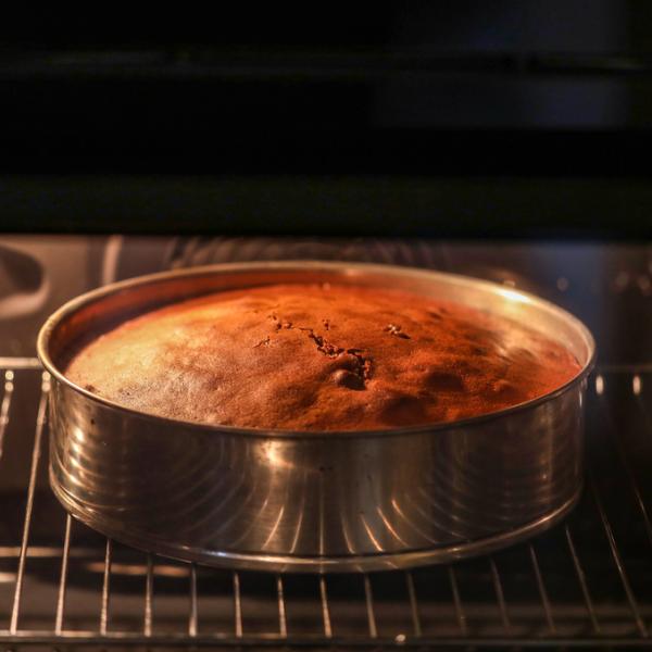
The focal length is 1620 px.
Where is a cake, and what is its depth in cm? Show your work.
Pixel: (318, 362)
Endpoints: (71, 358), (579, 366)
Apparent size = √((579 − 71)² + (366 − 358)²) = 508 px
True size ≈ 23.7 cm
Depth = focal length × true size ÷ apparent size = 1620 × 23.7 ÷ 508 = 75.6 cm
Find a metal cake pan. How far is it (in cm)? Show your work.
Pixel: (312, 469)
Endpoints: (51, 439), (581, 461)
Apparent size = √((581 − 51)² + (461 − 439)²) = 530 px
True size ≈ 23.2 cm
Depth = focal length × true size ÷ apparent size = 1620 × 23.2 ÷ 530 = 70.9 cm
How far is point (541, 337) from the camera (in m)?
0.833
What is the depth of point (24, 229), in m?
0.589
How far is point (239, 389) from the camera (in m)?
0.726
